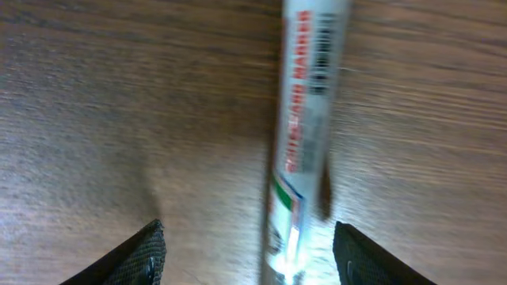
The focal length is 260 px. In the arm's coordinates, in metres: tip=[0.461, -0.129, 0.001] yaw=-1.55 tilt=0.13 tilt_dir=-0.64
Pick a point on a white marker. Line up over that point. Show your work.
White marker: pixel (314, 17)
Going straight down, the gripper lands at: (249, 220)
Gap right in the picture ≈ 0.016 m
Gap up in the picture ≈ 0.073 m
Picture right, in the arm's axes = (cos(yaw), sin(yaw)) = (cos(-1.55), sin(-1.55)) = (0.021, -1.000)
Picture up, in the arm's axes = (-sin(yaw), cos(yaw)) = (1.000, 0.021)
Move = gap right × picture right + gap up × picture up = 0.016 × (0.021, -1.000) + 0.073 × (1.000, 0.021) = (0.073, -0.014) m
New position = tip + move = (0.461, -0.129) + (0.073, -0.014) = (0.534, -0.143) m
Length of the move = √(0.073² + (-0.014)²) = 0.074 m
Lined up already (within 0.02 m)? 0.074 ≥ 0.02, so no
